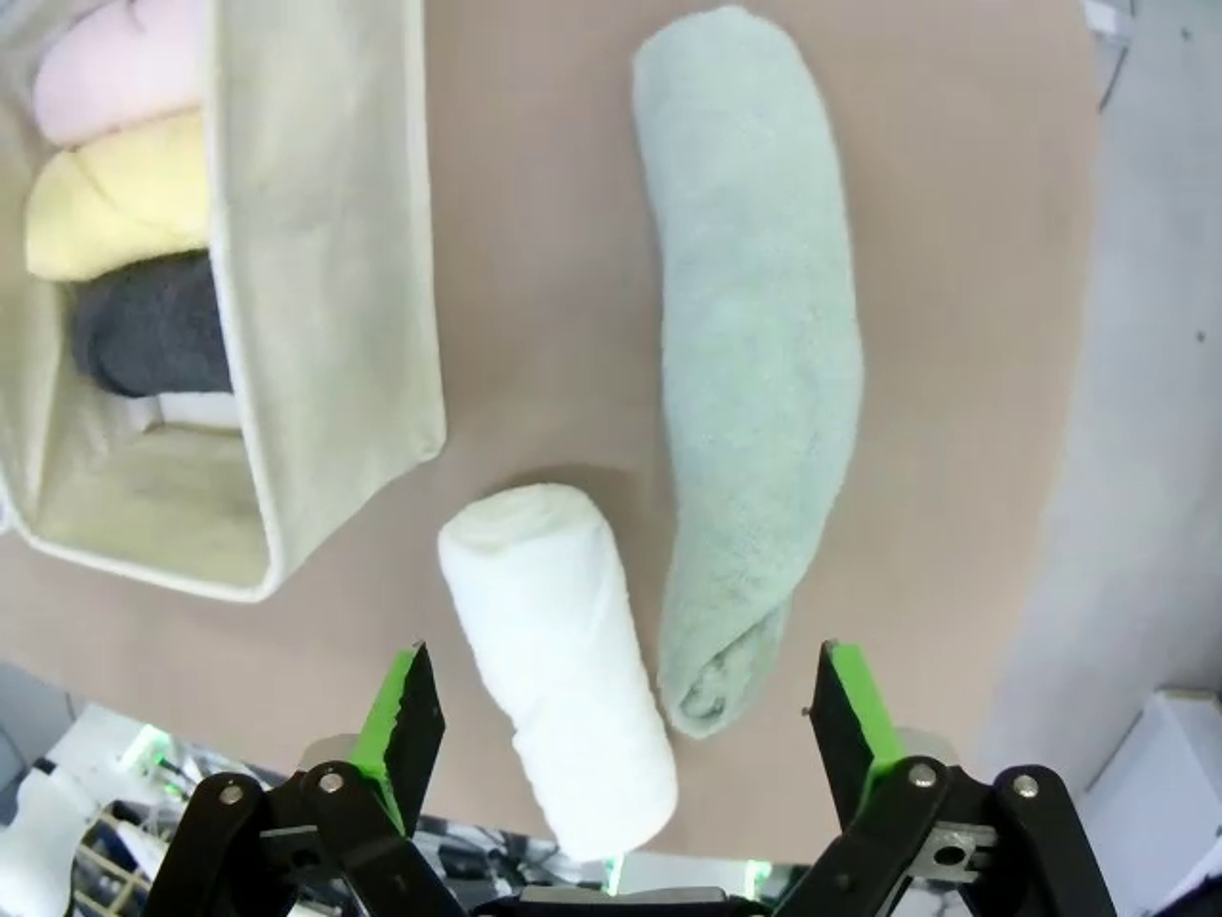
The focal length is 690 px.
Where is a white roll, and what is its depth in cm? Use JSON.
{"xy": [531, 568], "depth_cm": 30.9}
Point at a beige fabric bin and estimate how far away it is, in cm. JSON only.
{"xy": [134, 495], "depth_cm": 31.6}
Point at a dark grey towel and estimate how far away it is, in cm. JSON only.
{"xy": [146, 325], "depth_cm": 29.5}
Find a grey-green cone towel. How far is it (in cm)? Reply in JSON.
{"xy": [760, 342], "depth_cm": 17.6}
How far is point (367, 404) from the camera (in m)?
0.287
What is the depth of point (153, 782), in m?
0.776
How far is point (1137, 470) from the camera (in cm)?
116.0
